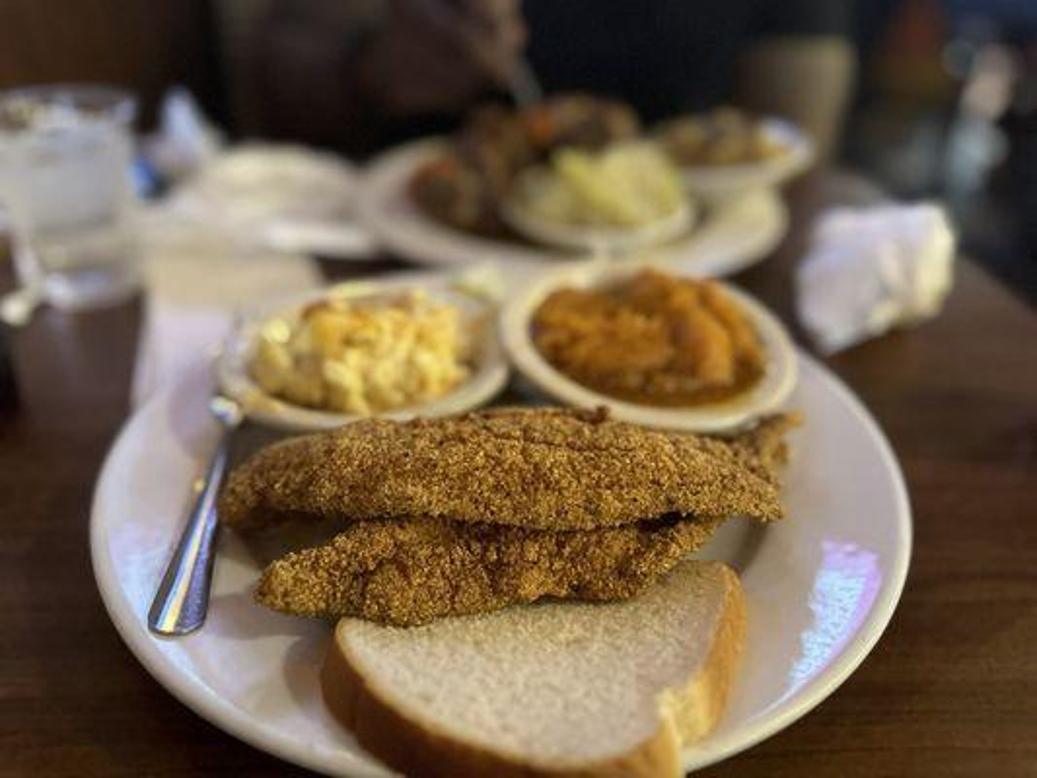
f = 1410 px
Query: Compare the fried catfish fillet located at (508, 471) with the crumpled napkin located at (874, 273): which one is closer to the camera? Answer in a sentence.
Result: The fried catfish fillet is closer to the camera.
Query: What depth does the camera see the metal fork located at (195, 541) at? Tell me briefly.
Result: 20.3 inches, roughly.
Query: Which measures more along its longest side: the plate of food in background located at (495, 158) or the fried catfish fillet located at (508, 471)? Answer in a sentence.
Result: The plate of food in background is bigger.
Query: What would you say the width of the crumpled napkin located at (874, 273) is? Tell me briefly.
Result: About 3.4 inches, judging by the image.
Query: So how long's the white dinner plate located at (448, 246)? Answer in a sentence.
Result: That's around 9.1 inches.
